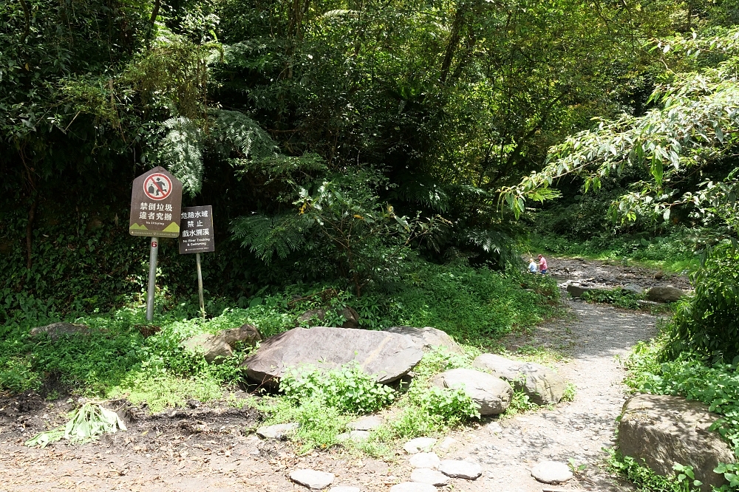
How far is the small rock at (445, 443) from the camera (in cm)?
367.0
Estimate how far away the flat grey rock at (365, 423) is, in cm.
394.9
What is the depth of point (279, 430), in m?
3.893
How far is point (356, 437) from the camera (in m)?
3.762
